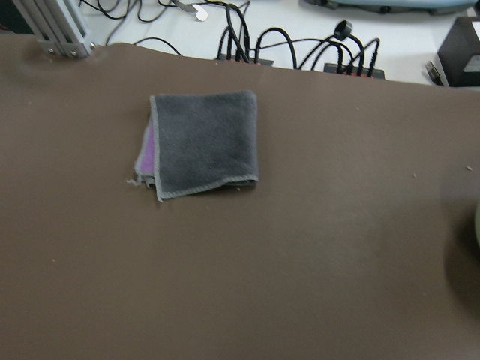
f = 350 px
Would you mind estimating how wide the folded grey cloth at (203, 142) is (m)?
0.127

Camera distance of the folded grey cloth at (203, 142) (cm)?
37.8

